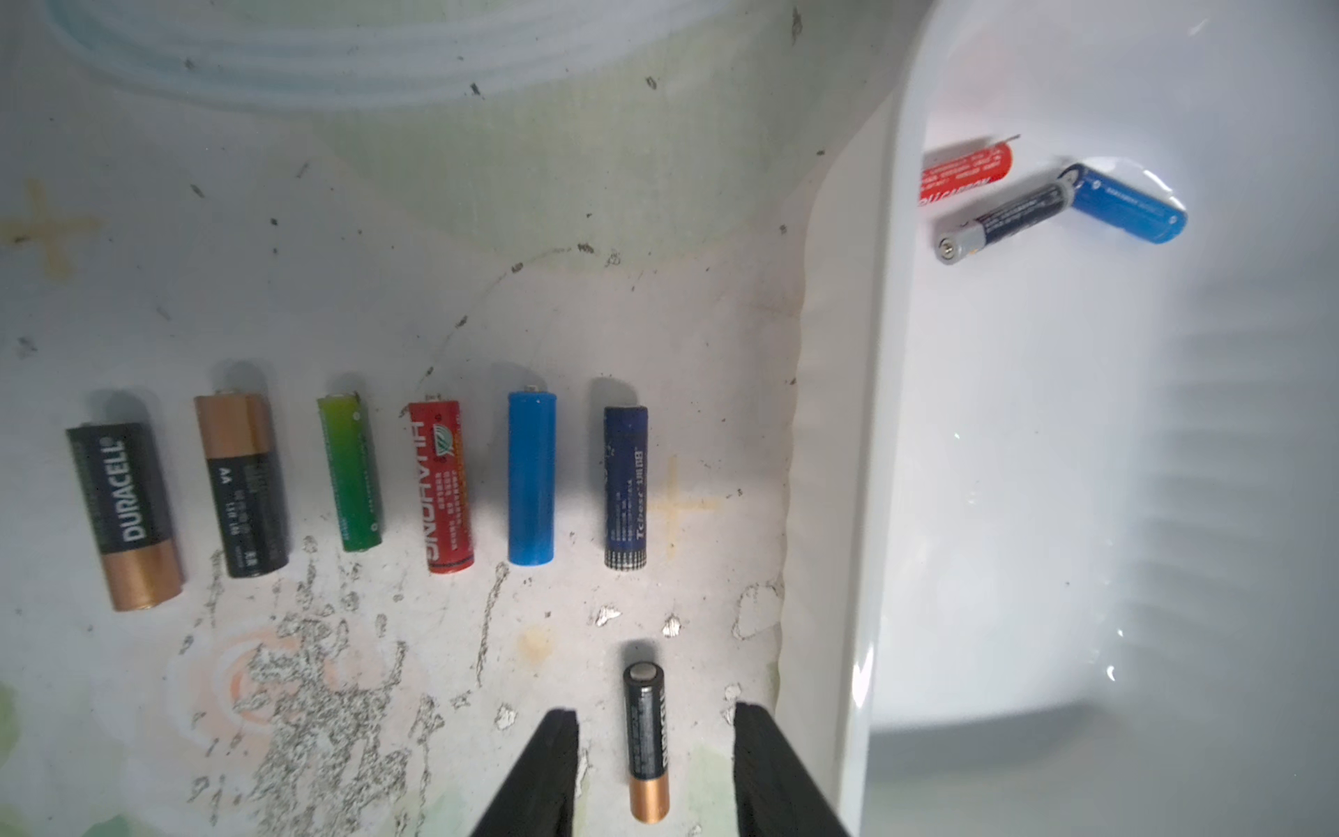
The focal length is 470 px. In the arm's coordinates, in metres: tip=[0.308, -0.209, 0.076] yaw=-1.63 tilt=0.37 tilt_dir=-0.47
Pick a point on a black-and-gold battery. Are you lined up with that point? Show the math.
Black-and-gold battery: pixel (644, 678)
Where the gripper would land: (628, 576)
Error right in the image ≈ 0.005 m
Error up in the image ≈ -0.029 m
Image right, in the arm's axes = (cos(yaw), sin(yaw)) = (cos(-1.63), sin(-1.63)) = (-0.059, -0.998)
Image up, in the arm's axes = (-sin(yaw), cos(yaw)) = (0.998, -0.059)
Move = error right * image right + error up * image up = 0.005 * (-0.059, -0.998) + (-0.029) * (0.998, -0.059) = (-0.029, -0.003) m
Goal = tip + move = (0.308, -0.209) + (-0.029, -0.003) = (0.279, -0.212) m
Length of the move = sqrt((-0.029)^2 + (-0.003)^2) = 0.029 m
Lined up (within 0.02 m)? 0.029 >= 0.02, so no
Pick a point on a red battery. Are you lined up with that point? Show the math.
Red battery: pixel (434, 416)
Where the gripper would land: (628, 576)
Error right in the image ≈ -0.054 m
Error up in the image ≈ 0.052 m
Image right, in the arm's axes = (cos(yaw), sin(yaw)) = (cos(-1.63), sin(-1.63)) = (-0.059, -0.998)
Image up, in the arm's axes = (-sin(yaw), cos(yaw)) = (0.998, -0.059)
Move = error right * image right + error up * image up = -0.054 * (-0.059, -0.998) + 0.052 * (0.998, -0.059) = (0.055, 0.051) m
Goal = tip + move = (0.308, -0.209) + (0.055, 0.051) = (0.363, -0.158) m
Length of the move = sqrt(0.055^2 + 0.051^2) = 0.075 m
Lined up (within 0.02 m)? 0.075 >= 0.02, so no
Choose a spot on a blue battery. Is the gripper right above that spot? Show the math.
Blue battery: pixel (532, 408)
Where the gripper would land: (628, 576)
Error right in the image ≈ -0.027 m
Error up in the image ≈ 0.053 m
Image right, in the arm's axes = (cos(yaw), sin(yaw)) = (cos(-1.63), sin(-1.63)) = (-0.059, -0.998)
Image up, in the arm's axes = (-sin(yaw), cos(yaw)) = (0.998, -0.059)
Move = error right * image right + error up * image up = -0.027 * (-0.059, -0.998) + 0.053 * (0.998, -0.059) = (0.054, 0.024) m
Goal = tip + move = (0.308, -0.209) + (0.054, 0.024) = (0.362, -0.185) m
Length of the move = sqrt(0.054^2 + 0.024^2) = 0.059 m
Lined up (within 0.02 m)? 0.059 >= 0.02, so no
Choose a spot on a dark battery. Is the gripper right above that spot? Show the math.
Dark battery: pixel (114, 448)
Where the gripper would land: (628, 576)
Error right in the image ≈ -0.137 m
Error up in the image ≈ 0.045 m
Image right, in the arm's axes = (cos(yaw), sin(yaw)) = (cos(-1.63), sin(-1.63)) = (-0.059, -0.998)
Image up, in the arm's axes = (-sin(yaw), cos(yaw)) = (0.998, -0.059)
Move = error right * image right + error up * image up = -0.137 * (-0.059, -0.998) + 0.045 * (0.998, -0.059) = (0.053, 0.134) m
Goal = tip + move = (0.308, -0.209) + (0.053, 0.134) = (0.361, -0.075) m
Length of the move = sqrt(0.053^2 + 0.134^2) = 0.144 m
Lined up (within 0.02 m)? 0.144 >= 0.02, so no
